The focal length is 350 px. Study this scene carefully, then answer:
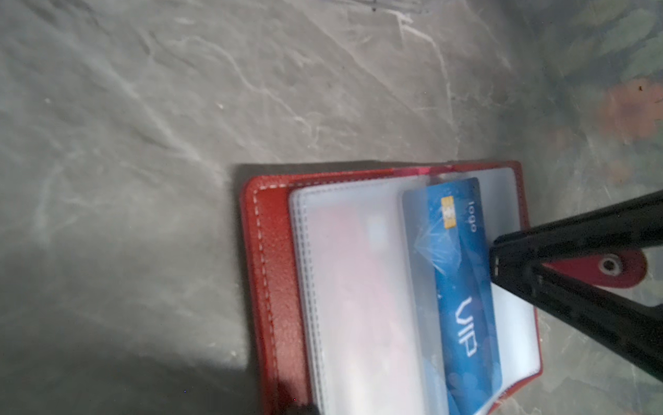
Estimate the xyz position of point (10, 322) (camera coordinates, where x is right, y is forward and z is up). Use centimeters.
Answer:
(-6.5, 6.5, -2.2)

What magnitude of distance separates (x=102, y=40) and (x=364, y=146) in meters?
0.08

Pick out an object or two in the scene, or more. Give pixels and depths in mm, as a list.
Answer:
- blue credit card (463, 309): 138 mm

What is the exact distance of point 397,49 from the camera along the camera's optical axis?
14.6 centimetres

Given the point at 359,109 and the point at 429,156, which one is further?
the point at 429,156

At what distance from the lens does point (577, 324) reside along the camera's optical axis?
0.436ft

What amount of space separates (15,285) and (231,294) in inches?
1.83

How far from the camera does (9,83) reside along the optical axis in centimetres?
6.9

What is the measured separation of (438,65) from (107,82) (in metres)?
0.13

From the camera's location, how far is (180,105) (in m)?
0.09

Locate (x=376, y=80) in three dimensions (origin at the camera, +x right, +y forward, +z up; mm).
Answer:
(16, 136, 45)

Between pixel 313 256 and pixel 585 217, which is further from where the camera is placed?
pixel 585 217

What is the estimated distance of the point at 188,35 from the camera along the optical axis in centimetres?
9.3

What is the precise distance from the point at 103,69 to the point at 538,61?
0.798 feet

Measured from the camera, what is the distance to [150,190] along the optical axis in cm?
8.3

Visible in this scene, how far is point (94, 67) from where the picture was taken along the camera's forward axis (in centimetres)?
7.9

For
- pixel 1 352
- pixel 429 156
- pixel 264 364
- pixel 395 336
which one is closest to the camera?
pixel 1 352

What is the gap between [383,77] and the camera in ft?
0.46
